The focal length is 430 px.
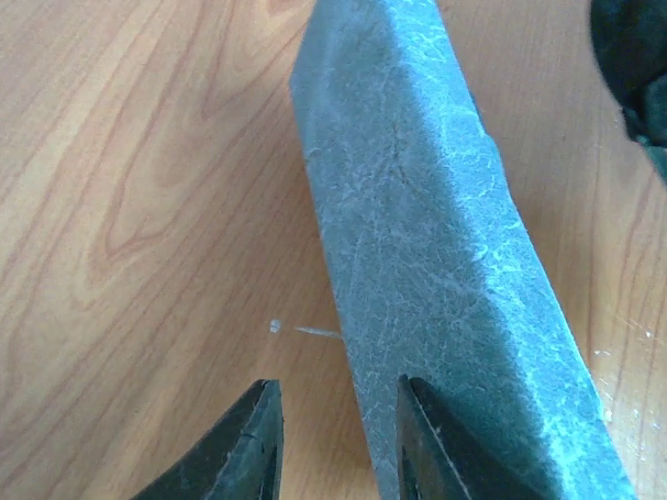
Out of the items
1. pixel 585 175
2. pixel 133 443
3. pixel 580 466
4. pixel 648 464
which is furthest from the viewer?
pixel 585 175

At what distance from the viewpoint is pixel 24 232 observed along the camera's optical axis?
14.5cm

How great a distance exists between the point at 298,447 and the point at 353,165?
9.1cm

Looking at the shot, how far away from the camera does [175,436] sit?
132mm

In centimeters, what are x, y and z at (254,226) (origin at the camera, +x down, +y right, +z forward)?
(-0.9, -3.0, 16.2)

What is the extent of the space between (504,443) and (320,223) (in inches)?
3.38

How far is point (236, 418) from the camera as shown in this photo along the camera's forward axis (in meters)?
0.073

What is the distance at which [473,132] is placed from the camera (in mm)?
91

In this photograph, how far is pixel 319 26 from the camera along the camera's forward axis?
132 mm

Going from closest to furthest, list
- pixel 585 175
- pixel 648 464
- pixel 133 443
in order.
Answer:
pixel 133 443 < pixel 648 464 < pixel 585 175

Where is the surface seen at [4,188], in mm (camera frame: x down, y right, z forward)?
(-22, -115, 148)

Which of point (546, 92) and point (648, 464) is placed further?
point (546, 92)

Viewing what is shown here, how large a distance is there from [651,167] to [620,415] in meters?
0.130

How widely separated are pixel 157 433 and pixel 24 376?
0.044 m

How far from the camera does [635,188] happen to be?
211mm

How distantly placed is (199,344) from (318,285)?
46 millimetres

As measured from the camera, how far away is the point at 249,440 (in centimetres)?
6.8

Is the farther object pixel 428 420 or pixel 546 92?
pixel 546 92

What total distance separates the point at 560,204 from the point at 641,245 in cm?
4.3

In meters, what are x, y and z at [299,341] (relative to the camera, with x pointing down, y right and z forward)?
(0.032, -0.012, 0.151)

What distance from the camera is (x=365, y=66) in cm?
10.9

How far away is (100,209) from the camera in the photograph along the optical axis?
0.501 feet

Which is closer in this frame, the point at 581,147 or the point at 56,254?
the point at 56,254
